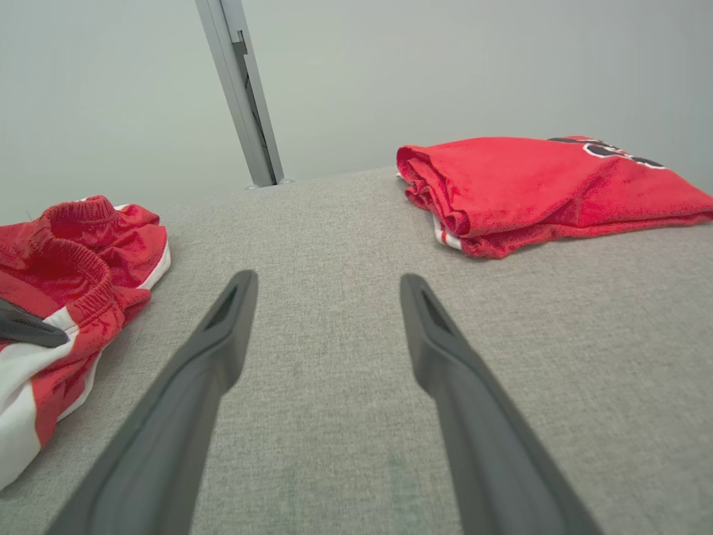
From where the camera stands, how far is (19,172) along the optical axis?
25.26 inches

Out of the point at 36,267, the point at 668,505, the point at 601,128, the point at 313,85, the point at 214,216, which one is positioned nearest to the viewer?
the point at 668,505

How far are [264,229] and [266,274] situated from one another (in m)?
0.070

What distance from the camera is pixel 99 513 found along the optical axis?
47 mm

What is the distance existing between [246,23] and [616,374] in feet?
2.078

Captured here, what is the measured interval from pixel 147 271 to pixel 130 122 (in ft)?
1.630

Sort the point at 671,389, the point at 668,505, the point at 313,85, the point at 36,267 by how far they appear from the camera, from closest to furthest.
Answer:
the point at 668,505, the point at 671,389, the point at 36,267, the point at 313,85

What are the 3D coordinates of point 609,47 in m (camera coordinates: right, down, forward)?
(0.405, -0.353, 0.583)

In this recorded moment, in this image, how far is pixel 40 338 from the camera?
0.171 m

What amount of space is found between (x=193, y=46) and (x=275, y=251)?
46.9 cm

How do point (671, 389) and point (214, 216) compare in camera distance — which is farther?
point (214, 216)

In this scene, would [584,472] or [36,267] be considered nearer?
[584,472]

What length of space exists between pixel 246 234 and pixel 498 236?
0.204m

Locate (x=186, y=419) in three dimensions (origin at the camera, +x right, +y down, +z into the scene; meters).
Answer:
(-0.030, 0.027, 0.063)

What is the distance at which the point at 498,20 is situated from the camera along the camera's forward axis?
556 millimetres

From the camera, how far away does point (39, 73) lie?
546 mm

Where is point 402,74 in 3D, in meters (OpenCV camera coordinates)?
(0.076, -0.319, 0.598)

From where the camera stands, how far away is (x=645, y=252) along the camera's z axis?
0.247 m

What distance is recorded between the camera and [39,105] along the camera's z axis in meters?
0.576

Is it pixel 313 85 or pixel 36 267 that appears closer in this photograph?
pixel 36 267

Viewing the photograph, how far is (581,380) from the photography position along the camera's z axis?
181mm

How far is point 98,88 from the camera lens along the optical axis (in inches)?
22.41

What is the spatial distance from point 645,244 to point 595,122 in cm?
52.5
